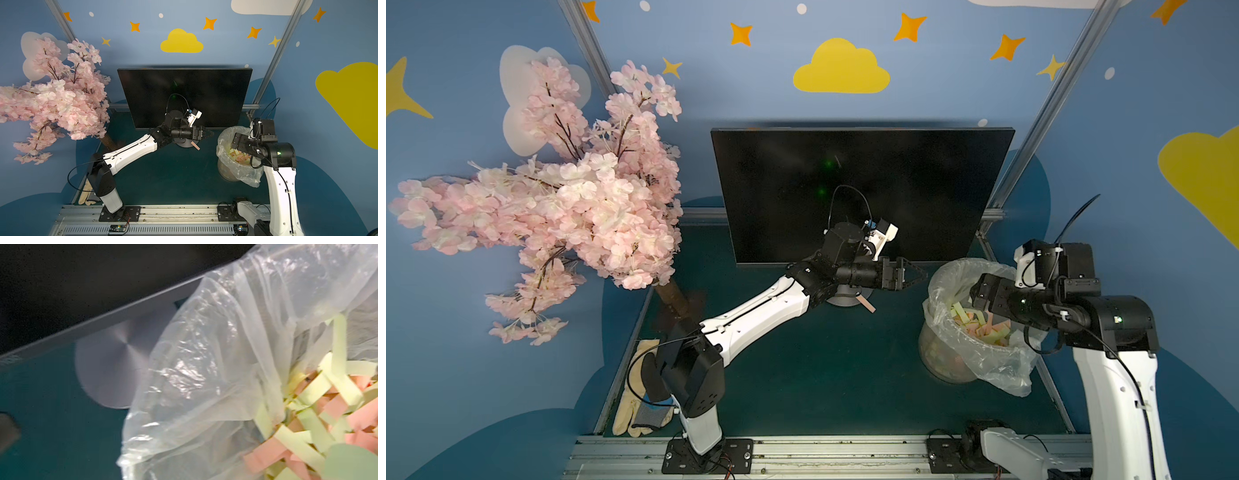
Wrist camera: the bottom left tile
The estimated depth of the surface at (x=220, y=389) from the camera is 18.9 centimeters.
The 3D distance between the surface at (x=358, y=264) and the surface at (x=353, y=266) comes to 0.3 centimeters.
From where the picture was taken, the surface at (x=60, y=286) is about 29.5 centimeters away.
Measured from the camera, the surface at (x=78, y=320) is 32.7 centimeters away.
The distance from the camera to the surface at (x=353, y=266) is 16.2 centimeters.
Seen from the camera, the surface at (x=142, y=300) lies at a depth of 30.4 centimeters.
The camera sees the surface at (x=358, y=264) at a depth of 16.0 centimeters.
In this image, the depth of the surface at (x=84, y=430) is roughly 55.7 centimeters.
